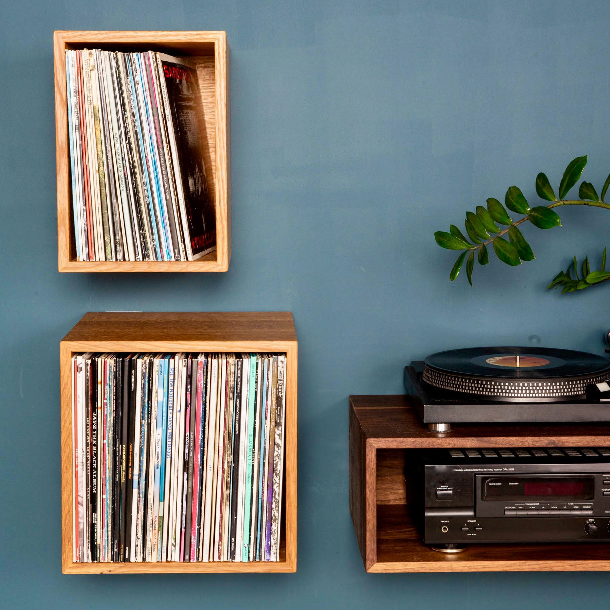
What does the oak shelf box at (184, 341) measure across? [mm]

~355 millimetres.

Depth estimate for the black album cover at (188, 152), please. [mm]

~1657 millimetres.

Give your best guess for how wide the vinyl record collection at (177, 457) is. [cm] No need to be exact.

~35 centimetres.

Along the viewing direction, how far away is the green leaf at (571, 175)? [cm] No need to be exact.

~160 centimetres.

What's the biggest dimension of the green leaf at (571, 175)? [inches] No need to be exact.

~3 inches.

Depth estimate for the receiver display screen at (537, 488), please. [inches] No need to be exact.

~63 inches.

